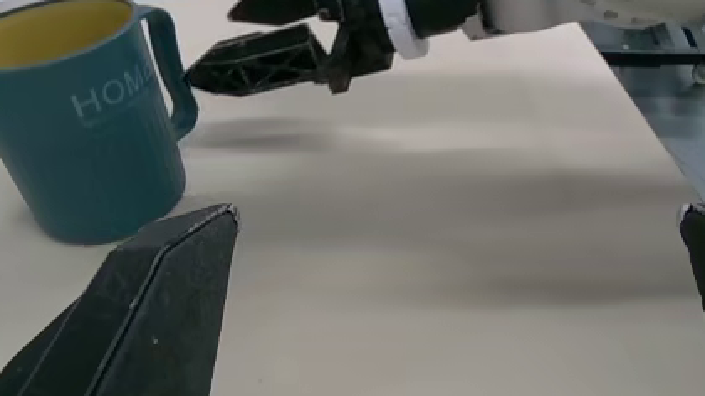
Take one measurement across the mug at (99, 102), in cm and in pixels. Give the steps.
Actual size ≈ 9.9 cm
Opposite edges: (2, 159), (178, 57)
Size in pixels = √((178 − 2)² + (159 − 57)²) = 203 px
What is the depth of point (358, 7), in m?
0.324
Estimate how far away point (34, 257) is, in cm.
32.1
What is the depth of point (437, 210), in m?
0.323
